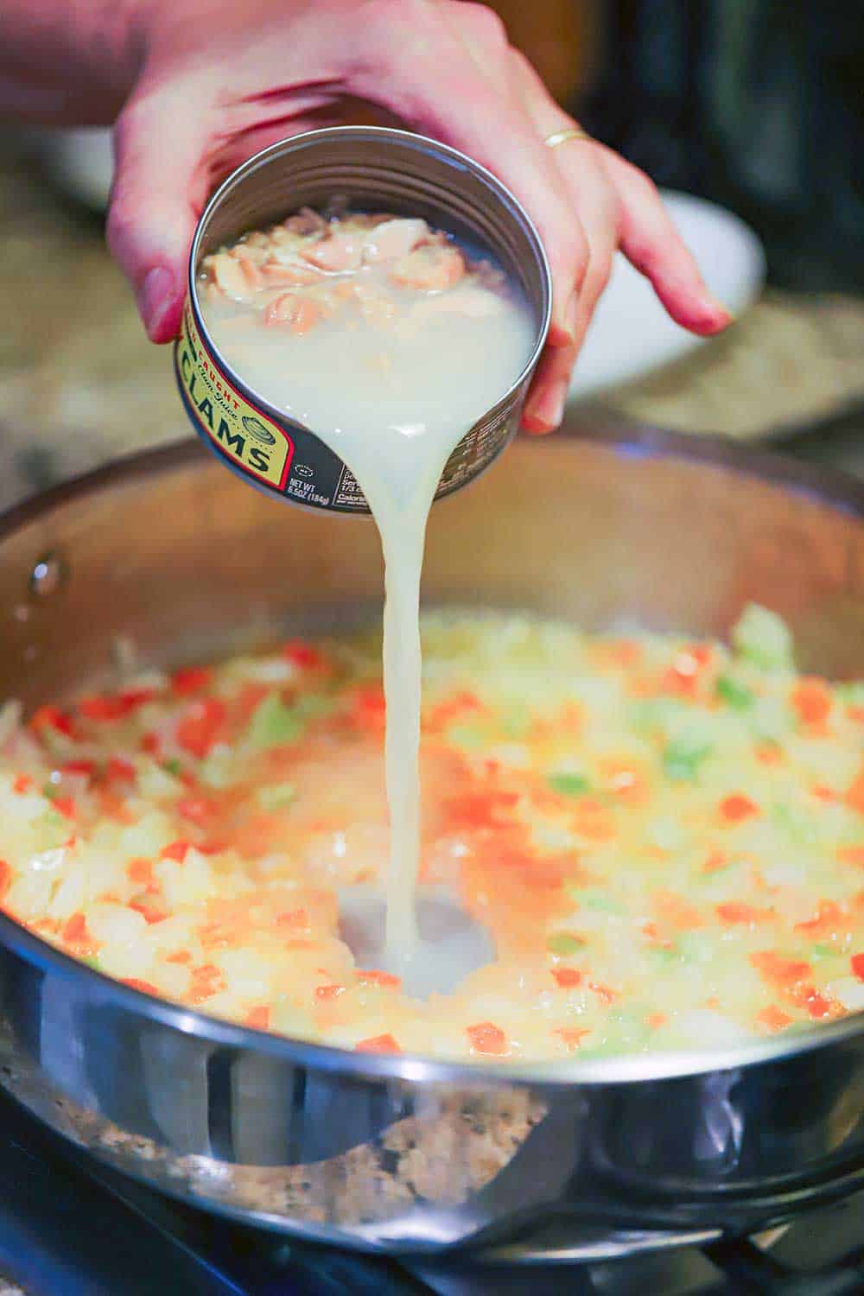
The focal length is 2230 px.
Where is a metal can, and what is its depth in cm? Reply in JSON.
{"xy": [359, 188], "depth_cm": 55.3}
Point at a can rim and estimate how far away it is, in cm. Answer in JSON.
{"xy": [373, 134], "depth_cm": 53.2}
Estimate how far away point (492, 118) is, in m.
0.555
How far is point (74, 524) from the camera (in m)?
0.639
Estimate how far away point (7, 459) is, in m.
0.773
